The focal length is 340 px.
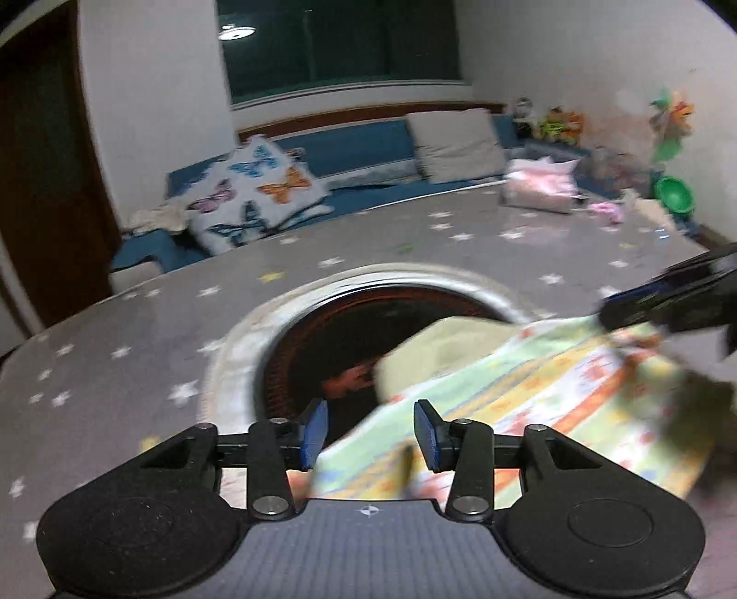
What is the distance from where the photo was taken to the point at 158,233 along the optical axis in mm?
1074

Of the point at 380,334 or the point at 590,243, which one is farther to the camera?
the point at 590,243

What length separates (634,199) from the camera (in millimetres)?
1247

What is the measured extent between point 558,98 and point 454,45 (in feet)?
3.930

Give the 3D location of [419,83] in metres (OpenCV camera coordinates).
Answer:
(0.376, -1.892, 2.196)

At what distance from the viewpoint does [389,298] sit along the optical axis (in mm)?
345

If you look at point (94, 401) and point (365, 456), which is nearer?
point (365, 456)

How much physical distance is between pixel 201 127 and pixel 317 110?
868 mm

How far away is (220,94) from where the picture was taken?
4.484 feet

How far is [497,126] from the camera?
75.32 inches

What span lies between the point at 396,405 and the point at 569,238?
376mm

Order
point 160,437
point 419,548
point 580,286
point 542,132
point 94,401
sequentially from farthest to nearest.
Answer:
point 542,132
point 580,286
point 94,401
point 160,437
point 419,548

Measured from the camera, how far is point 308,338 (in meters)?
0.310

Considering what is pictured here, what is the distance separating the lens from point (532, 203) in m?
0.503

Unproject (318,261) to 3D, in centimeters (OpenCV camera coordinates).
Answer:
(-6.7, -8.0, 42.2)

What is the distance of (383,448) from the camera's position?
18.8 centimetres

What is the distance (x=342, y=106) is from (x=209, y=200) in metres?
1.343

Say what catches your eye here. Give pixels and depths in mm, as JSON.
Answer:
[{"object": "butterfly cushion", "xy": [258, 194], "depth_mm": 1317}, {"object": "small garment", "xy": [544, 392], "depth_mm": 205}, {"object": "pink tissue pack", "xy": [539, 184], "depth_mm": 484}]
